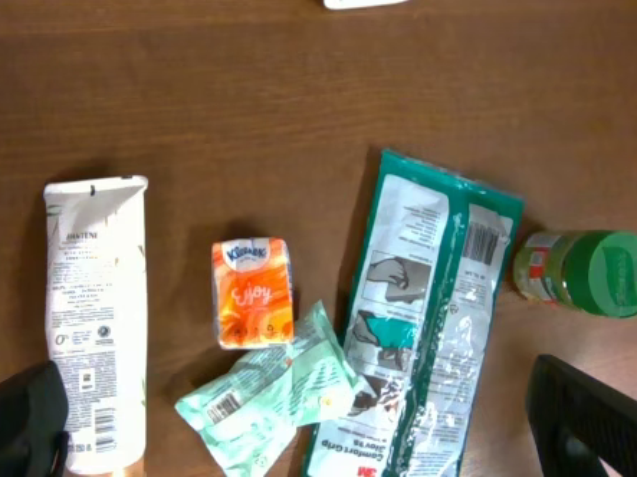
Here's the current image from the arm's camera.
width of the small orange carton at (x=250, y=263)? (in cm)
5.4
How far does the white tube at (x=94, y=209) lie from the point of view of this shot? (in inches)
12.2
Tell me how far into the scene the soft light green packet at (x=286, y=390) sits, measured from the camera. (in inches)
13.0
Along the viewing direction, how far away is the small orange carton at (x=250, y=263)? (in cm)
33.4
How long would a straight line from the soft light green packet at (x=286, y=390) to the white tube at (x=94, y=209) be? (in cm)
18.2
